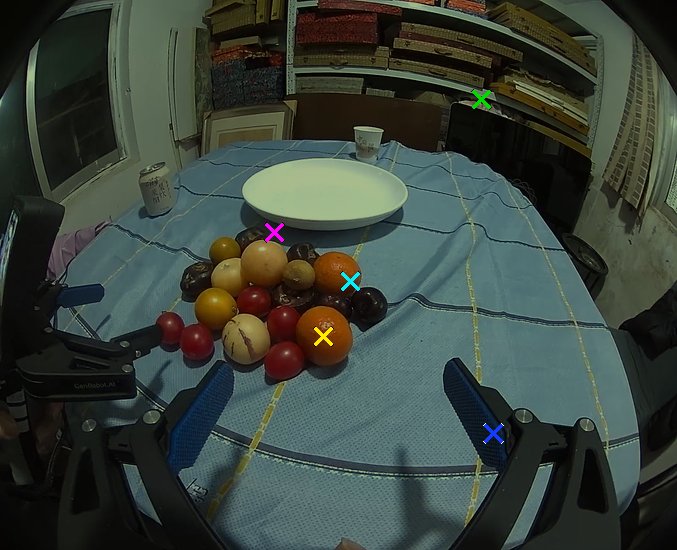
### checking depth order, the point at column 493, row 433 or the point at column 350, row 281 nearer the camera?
The point at column 493, row 433

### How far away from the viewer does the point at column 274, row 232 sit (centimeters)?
Approximately 33.7cm

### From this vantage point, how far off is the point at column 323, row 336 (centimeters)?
Approximately 17.9cm

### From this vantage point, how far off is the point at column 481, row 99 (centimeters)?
Approximately 100.9cm

